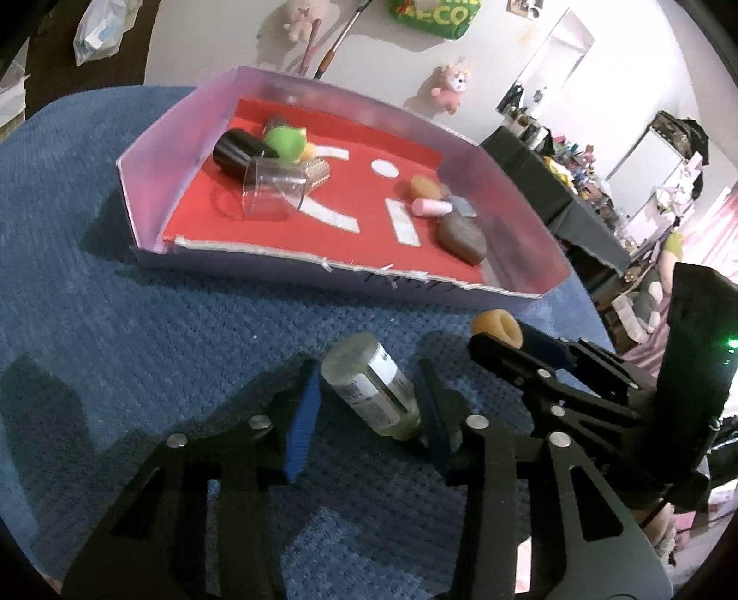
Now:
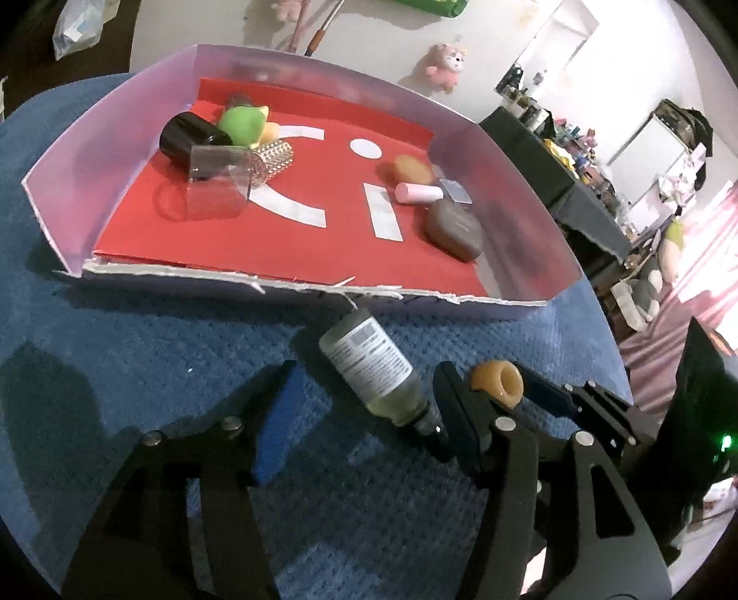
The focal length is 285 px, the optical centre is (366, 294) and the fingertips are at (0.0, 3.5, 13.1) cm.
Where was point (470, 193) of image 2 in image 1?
[475, 208]
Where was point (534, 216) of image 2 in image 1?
[530, 226]
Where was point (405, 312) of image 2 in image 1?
[425, 302]
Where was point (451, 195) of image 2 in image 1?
[459, 209]
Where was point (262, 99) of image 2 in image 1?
[295, 121]
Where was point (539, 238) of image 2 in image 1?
[534, 245]
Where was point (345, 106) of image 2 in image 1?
[364, 130]
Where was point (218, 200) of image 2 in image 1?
[272, 205]
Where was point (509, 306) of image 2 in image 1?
[509, 296]
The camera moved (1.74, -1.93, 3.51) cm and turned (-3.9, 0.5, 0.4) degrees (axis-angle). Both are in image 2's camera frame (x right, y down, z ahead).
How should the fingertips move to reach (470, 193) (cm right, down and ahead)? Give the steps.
Match in image 1: (475, 208)
Lens distortion: small
Corrected for the turn = (475, 208) rotated by (3.9, -0.5, -0.4) degrees = (474, 186)
Disparity in y = 186 − 193 = -7 px, too small to triangulate
Depth ≈ 28.1 cm
Right of the camera ≈ 11.3 cm
Down from the camera ≈ -11.0 cm
Offset = (right, down, depth) − fingertips = (11.3, -11.0, 28.1) − (0.0, 3.5, 13.1) = (11.3, -14.5, 15.0) cm
If I closed now, would that point be between the fingertips? no
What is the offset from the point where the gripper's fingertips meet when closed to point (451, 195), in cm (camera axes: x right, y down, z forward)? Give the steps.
Match in image 1: (459, 209)
Lens distortion: small
Corrected for the turn = (459, 209) rotated by (3.9, -0.5, -0.4) degrees = (458, 187)
Disparity in y = 187 − 195 = -8 px, too small to triangulate
Depth ≈ 23.0 cm
Right of the camera ≈ 7.4 cm
Down from the camera ≈ -8.7 cm
Offset = (right, down, depth) − fingertips = (7.4, -8.7, 23.0) − (0.0, 3.5, 13.1) = (7.4, -12.2, 9.9) cm
If I closed now, would that point be between the fingertips? no
